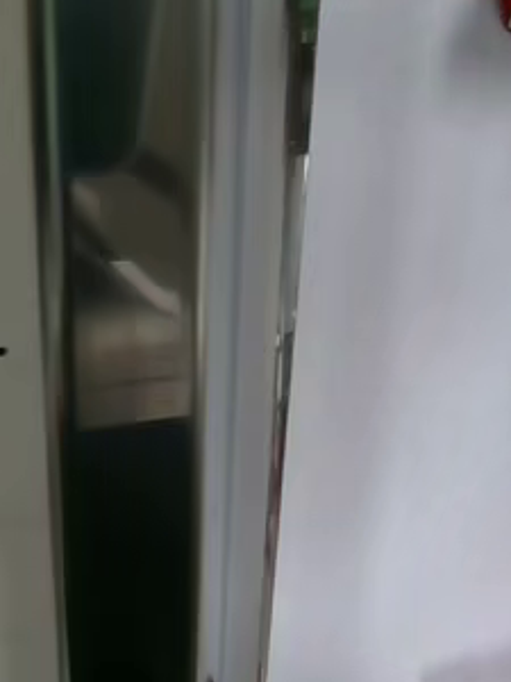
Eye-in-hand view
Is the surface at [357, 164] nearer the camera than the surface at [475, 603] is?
yes
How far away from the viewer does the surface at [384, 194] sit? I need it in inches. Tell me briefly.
The surface at [384, 194] sits about 4.1 inches away.
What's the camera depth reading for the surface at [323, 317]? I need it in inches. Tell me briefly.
Around 4.3 inches.
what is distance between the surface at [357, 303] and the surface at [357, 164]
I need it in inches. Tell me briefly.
Close to 0.7 inches.
